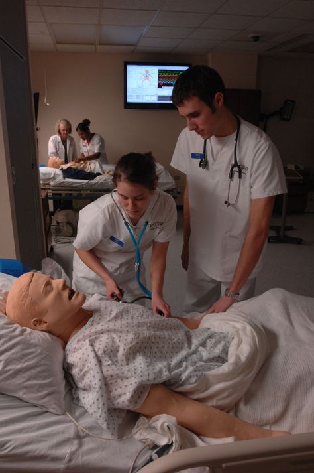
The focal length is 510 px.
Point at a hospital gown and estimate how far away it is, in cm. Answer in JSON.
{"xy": [134, 358], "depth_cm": 154.0}
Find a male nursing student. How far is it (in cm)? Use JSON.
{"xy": [222, 193], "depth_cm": 204.5}
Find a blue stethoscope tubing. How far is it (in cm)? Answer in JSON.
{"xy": [136, 246], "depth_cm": 199.2}
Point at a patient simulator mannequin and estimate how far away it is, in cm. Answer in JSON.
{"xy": [117, 318], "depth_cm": 164.8}
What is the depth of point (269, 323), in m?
1.73
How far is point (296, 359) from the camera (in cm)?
155.5
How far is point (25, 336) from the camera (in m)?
1.53
